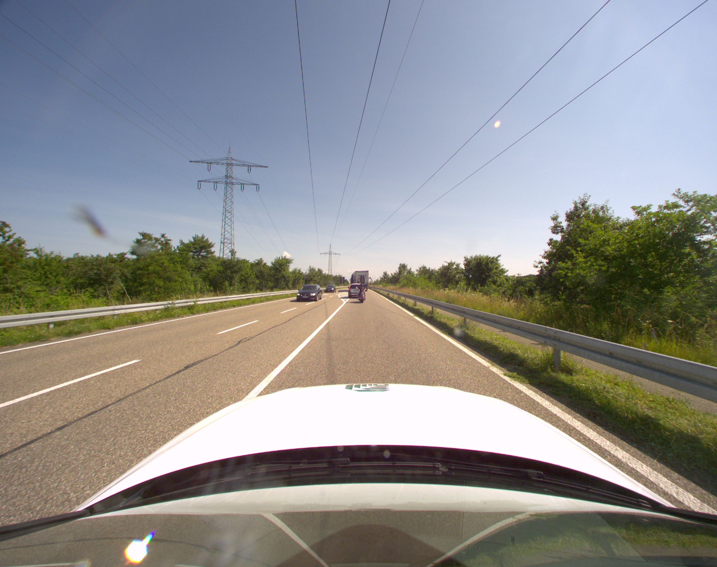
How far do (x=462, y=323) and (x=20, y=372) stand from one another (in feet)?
32.8

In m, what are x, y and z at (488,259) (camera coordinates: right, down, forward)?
(15.56, -2.74, 33.35)

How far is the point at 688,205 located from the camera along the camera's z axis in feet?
27.0

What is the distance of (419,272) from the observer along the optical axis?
205ft

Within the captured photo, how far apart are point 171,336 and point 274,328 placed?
9.59 feet

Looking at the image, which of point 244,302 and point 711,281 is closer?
point 711,281

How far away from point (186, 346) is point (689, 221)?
13.9 m

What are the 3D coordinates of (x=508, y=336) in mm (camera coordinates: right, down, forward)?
(4360, 1633, 8091)

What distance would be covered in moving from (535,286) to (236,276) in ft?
103

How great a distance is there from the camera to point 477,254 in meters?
36.3

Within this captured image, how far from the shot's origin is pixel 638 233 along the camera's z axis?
9.15m

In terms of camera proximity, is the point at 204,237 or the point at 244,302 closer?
the point at 244,302

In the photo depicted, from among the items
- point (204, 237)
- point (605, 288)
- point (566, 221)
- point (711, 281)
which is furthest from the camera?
point (204, 237)

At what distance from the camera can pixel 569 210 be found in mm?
18284

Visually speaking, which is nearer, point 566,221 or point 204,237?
point 566,221

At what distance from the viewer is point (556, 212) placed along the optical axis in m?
19.5

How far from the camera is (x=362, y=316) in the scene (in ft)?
40.5

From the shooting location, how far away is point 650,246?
8.08 m

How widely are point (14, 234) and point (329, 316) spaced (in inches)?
902

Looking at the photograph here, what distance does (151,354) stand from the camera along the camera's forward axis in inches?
234

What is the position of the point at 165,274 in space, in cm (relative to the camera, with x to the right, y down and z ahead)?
(-1645, -62, 2225)

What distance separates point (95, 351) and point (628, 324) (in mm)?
13997

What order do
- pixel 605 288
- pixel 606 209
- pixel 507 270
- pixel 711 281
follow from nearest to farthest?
pixel 711 281 → pixel 605 288 → pixel 606 209 → pixel 507 270
